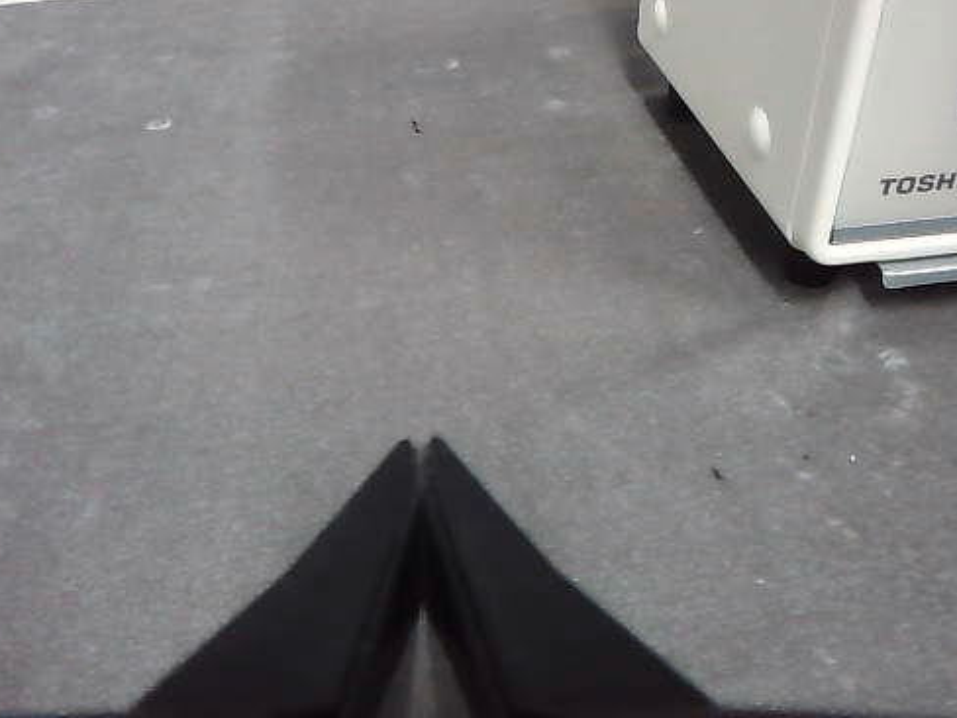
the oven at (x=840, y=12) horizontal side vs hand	Right.
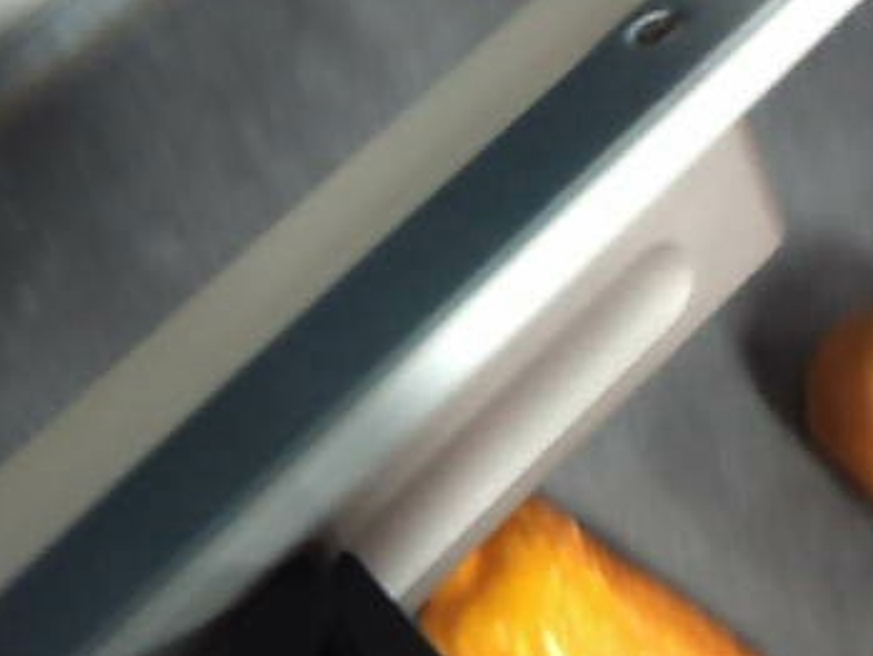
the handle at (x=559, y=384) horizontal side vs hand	Right.
